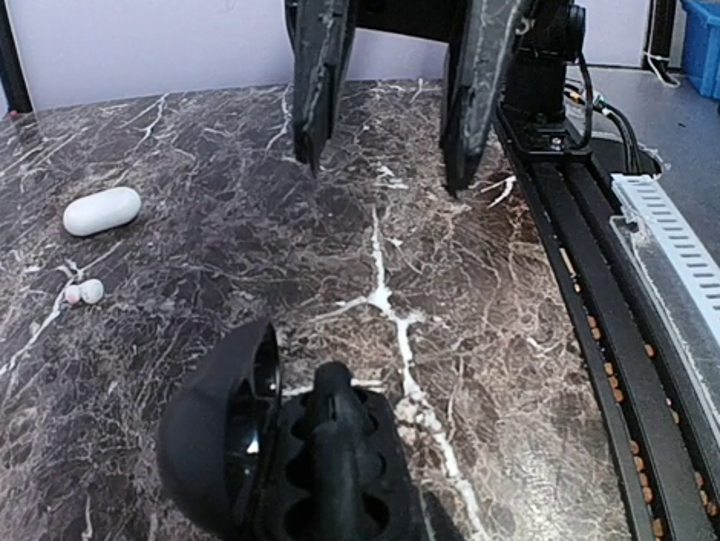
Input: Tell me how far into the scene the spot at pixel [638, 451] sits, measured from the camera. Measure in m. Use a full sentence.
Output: Measured from the camera, the spot at pixel [638, 451] is 0.223 meters away.
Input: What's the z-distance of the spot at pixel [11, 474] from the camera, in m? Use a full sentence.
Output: Relative to the camera, the spot at pixel [11, 474] sits at a depth of 0.213 meters.
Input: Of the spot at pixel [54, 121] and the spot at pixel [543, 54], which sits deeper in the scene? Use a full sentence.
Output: Between the spot at pixel [54, 121] and the spot at pixel [543, 54], the object deeper in the scene is the spot at pixel [54, 121].
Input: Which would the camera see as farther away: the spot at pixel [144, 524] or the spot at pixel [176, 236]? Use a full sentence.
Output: Comparing the spot at pixel [176, 236] and the spot at pixel [144, 524], the more distant object is the spot at pixel [176, 236].
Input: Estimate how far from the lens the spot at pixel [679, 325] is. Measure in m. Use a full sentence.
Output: In camera coordinates, the spot at pixel [679, 325] has a depth of 0.274 meters.
